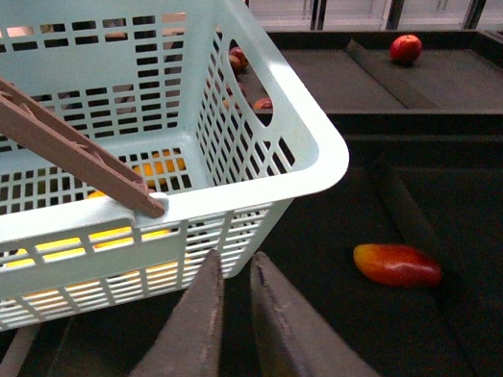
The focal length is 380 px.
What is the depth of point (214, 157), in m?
0.428
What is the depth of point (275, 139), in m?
0.293
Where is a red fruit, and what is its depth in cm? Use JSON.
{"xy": [389, 264], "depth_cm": 57.0}
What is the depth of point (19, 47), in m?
0.396
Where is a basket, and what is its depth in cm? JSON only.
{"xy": [1, 248], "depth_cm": 17.5}
